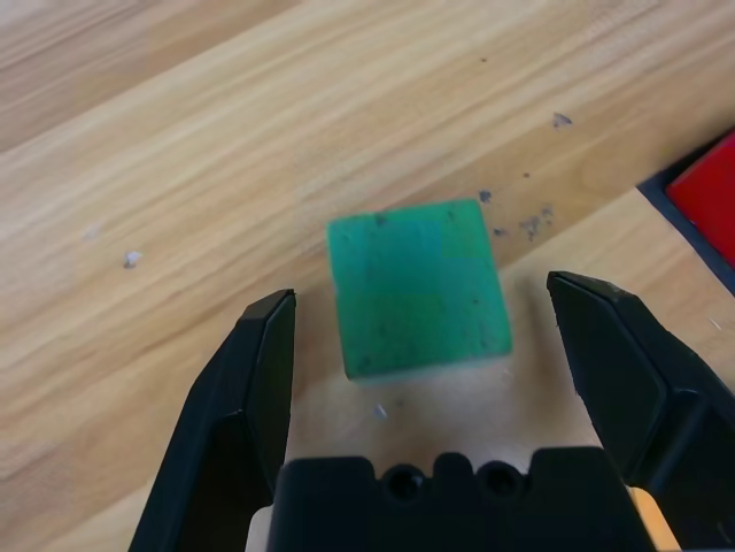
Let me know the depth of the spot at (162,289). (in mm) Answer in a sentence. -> From where the picture was taken, the spot at (162,289) is about 153 millimetres away.
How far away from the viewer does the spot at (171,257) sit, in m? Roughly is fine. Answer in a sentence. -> The spot at (171,257) lies at roughly 0.16 metres from the camera.
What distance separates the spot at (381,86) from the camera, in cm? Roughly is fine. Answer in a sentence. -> The spot at (381,86) lies at roughly 17 centimetres from the camera.
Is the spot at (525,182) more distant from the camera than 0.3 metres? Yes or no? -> no
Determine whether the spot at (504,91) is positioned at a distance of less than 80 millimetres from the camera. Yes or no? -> no
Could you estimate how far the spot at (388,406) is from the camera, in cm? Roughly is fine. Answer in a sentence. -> The spot at (388,406) lies at roughly 14 centimetres from the camera.
